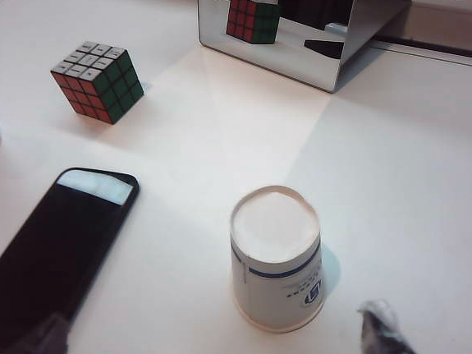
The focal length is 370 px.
### Were the black phone dragged directly away from the gripper, would it drift right or left in this view?
left

### To make more packing room between the gripper and the colour cube at (98, 80), which direction should the colour cube at (98, 80) be pushed, as seen from the camera, right or left?
left

### Should a rope on the colour cube at (98, 80) be pulled rightwards to centre it in the frame?
yes

### Turning the photo upside down by spinning it 180 degrees, on which side would the black phone appear, left or right?
right

